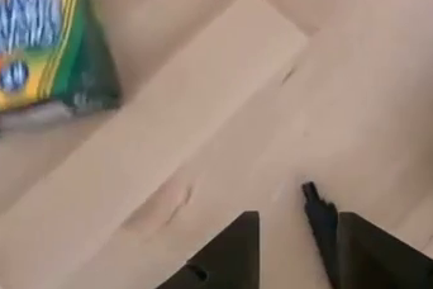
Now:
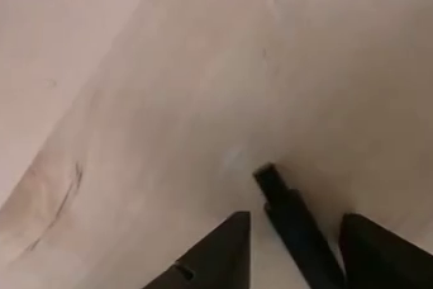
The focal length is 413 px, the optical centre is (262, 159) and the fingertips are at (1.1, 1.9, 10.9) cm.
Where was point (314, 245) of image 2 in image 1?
[330, 229]
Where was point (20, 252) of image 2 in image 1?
[138, 242]
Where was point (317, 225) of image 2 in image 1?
[335, 214]
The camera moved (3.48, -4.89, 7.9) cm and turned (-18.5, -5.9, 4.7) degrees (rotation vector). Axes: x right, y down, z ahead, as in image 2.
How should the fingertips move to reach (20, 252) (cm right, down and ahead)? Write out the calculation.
In image 1: (138, 242)
Lens distortion: small
With the camera's turn undone = (138, 242) rotated by (18.5, 5.9, -4.7) degrees = (186, 115)
Parallax in x = 186 − 20 = 166 px
Pixels from centre = 186 − 262 = -76 px
Depth = (focal length × move right − pixels from centre × move ahead) ÷ parallax = (413 × 3.48 − (-76) × 7.9) ÷ 166 = (1437.24 − (-600.4)) ÷ 166 = 2037.64 ÷ 166 = 12.3 cm
Right of the camera = (x − centre x) × depth ÷ focal length = (20 − 262) × 12.3 ÷ 413 = -7.2 cm
Down from the camera = (y − centre y) × depth ÷ focal length = (252 − 159) × 12.3 ÷ 413 = 2.8 cm
Offset = (right, down, depth) − fingertips = (-7.2, 2.8, 12.3) − (1.1, 1.9, 10.9) = (-8.3, 0.9, 1.4) cm
Between the fingers? no
